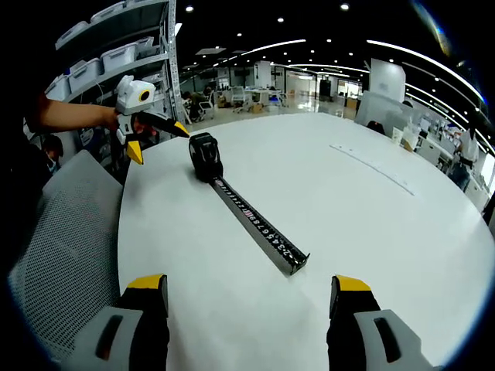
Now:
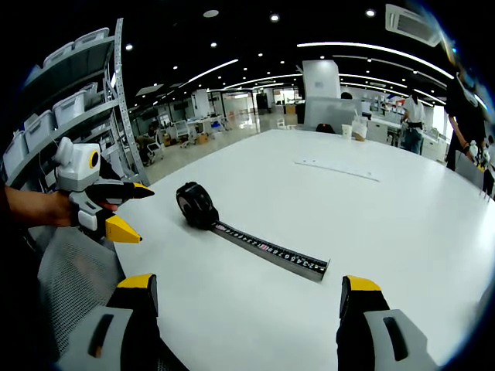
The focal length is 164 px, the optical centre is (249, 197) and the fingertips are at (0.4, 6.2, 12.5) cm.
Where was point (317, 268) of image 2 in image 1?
[291, 258]
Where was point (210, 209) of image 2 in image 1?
[215, 162]
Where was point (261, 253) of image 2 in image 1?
[242, 218]
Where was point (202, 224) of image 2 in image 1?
[202, 175]
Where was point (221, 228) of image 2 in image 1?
[219, 183]
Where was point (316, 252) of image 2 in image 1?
[303, 241]
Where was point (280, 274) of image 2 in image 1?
[252, 250]
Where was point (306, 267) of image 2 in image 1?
[279, 252]
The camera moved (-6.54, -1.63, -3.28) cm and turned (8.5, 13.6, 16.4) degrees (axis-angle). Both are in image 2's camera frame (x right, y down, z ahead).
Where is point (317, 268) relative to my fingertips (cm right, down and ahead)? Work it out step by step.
Match in image 1: (291, 258)
Lens distortion: too large to triangulate
Estimated depth ≈ 19.4 cm
Right of the camera ≈ 9.2 cm
Down from the camera ≈ 9.6 cm
From the fingertips = (right, down, depth) - fingertips = (9.2, 9.6, 19.4) - (0.4, 6.2, 12.5) = (8.8, 3.4, 6.9) cm
Between the fingers? no
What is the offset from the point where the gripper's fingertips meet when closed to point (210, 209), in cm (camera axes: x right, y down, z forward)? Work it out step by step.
Match in image 1: (215, 162)
Lens distortion: small
Without the rotation = (215, 162) rotated by (-8.5, -13.6, -16.4) degrees = (167, 202)
Disparity in x = 167 - 210 = -43 px
Pixels from centre = 167 - 249 = -82 px
Depth = (focal length · move right - pixels from centre · move ahead) / disparity = (164 · (-6.54) - (-82) · (-3.28)) / (-43) = (-1072.56 - 268.96) / (-43) = -1341.52 / (-43) = 31.2 cm
Right of the camera ≈ -7.5 cm
Down from the camera ≈ 2.5 cm
From the fingertips = (right, down, depth) - fingertips = (-7.5, 2.5, 31.2) - (0.4, 6.2, 12.5) = (-7.9, -3.7, 18.7) cm
Between the fingers? no
